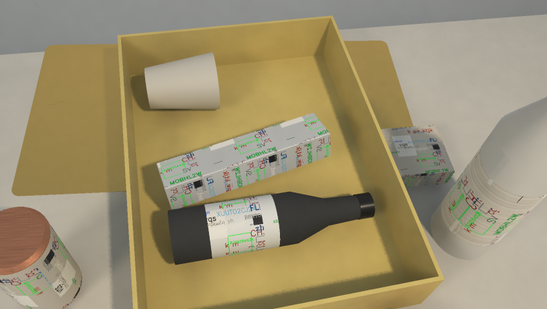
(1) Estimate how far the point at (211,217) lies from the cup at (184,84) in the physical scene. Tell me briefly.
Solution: About 19.4 centimeters, straight-line.
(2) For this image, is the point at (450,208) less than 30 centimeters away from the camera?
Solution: nope
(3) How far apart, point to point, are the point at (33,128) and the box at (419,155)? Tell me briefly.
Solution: Close to 50.5 centimeters.
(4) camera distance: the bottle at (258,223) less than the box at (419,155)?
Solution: yep
